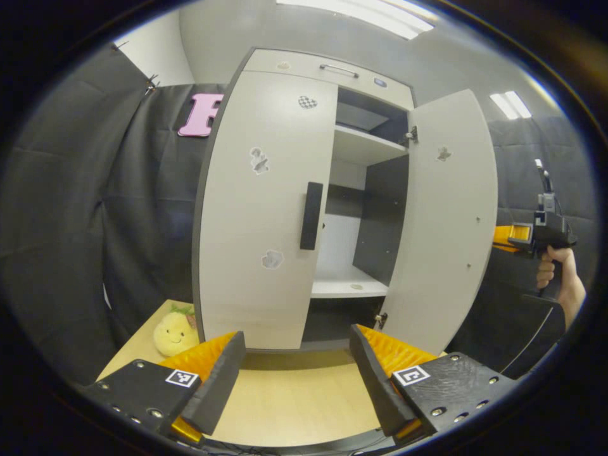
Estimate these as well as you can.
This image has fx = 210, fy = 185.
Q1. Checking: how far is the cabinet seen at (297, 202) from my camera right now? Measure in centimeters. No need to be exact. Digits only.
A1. 45

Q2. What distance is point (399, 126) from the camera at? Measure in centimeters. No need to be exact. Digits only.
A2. 52

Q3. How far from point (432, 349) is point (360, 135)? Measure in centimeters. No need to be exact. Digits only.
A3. 66

